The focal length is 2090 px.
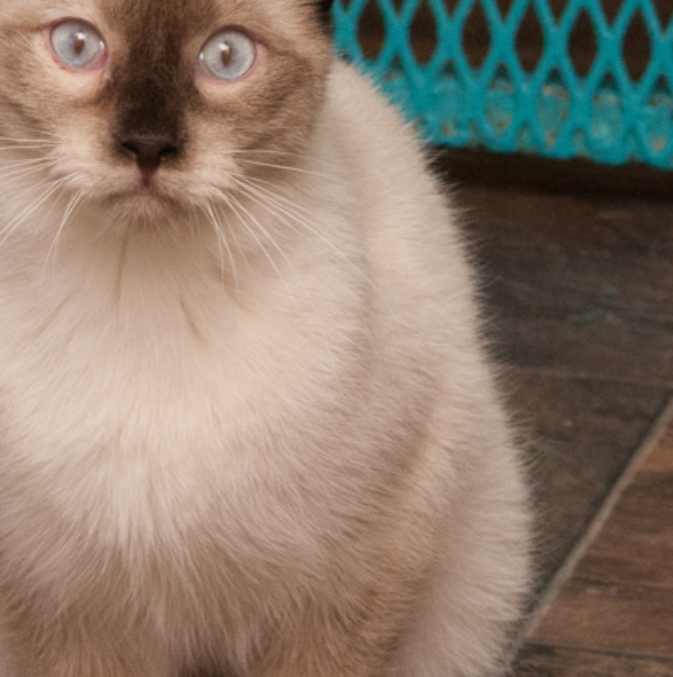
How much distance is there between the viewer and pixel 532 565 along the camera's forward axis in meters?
2.45

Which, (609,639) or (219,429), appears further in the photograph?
(609,639)

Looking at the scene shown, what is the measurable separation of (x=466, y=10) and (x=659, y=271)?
63 cm

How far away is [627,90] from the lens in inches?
157

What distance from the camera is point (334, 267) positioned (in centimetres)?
193

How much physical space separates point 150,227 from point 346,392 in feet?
0.77

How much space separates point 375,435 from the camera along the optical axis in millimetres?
1944

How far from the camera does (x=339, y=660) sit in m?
1.99

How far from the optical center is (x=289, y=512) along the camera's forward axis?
6.22ft

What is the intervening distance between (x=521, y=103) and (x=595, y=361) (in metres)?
0.80

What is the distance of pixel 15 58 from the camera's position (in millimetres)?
1866

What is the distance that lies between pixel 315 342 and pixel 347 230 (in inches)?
4.9

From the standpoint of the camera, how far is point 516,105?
403 centimetres

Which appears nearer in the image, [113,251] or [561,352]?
[113,251]

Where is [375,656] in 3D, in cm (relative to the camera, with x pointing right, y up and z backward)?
(4, -31, -201)

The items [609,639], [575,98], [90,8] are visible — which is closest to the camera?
[90,8]

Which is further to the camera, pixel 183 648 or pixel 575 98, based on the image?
pixel 575 98

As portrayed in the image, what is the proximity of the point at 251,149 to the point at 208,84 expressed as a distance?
7 centimetres

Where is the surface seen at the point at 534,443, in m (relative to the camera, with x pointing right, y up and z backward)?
(0.28, -0.15, -2.99)

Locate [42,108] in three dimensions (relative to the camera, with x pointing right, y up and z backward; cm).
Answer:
(-26, 20, -184)

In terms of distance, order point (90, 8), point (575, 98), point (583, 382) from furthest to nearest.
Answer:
1. point (575, 98)
2. point (583, 382)
3. point (90, 8)

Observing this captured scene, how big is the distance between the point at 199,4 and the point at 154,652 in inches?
24.2

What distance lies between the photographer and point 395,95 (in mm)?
4047
